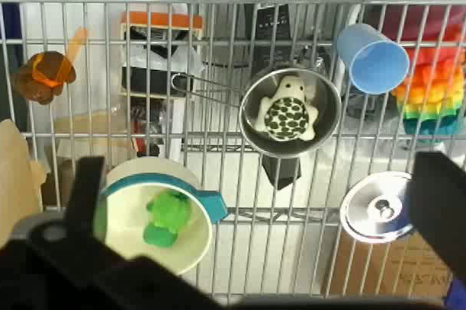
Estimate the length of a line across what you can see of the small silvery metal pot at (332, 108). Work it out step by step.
Real size ≈ 7.9 cm
Edge pixels: (254, 74), (260, 151)
Size in the image = √((260 - 254)² + (151 - 74)²) = 77 px
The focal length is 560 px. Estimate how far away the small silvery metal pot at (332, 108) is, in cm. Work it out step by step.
Depth = focal length × real size / size in the image = 560 × 7.9 / 77 = 57.5 cm
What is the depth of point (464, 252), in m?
0.135
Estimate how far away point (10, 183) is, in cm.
57.4
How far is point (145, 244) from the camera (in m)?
0.620
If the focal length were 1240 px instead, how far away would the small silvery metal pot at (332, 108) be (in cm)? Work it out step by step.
Depth = focal length × real size / size in the image = 1240 × 7.9 / 77 = 127.2 cm
